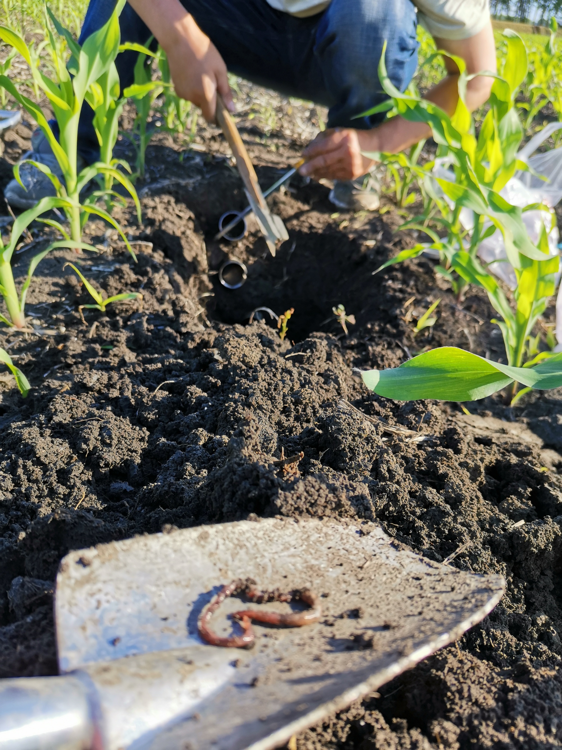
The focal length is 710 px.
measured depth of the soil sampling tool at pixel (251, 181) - 94.6 centimetres
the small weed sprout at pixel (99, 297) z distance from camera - 87.3 centimetres
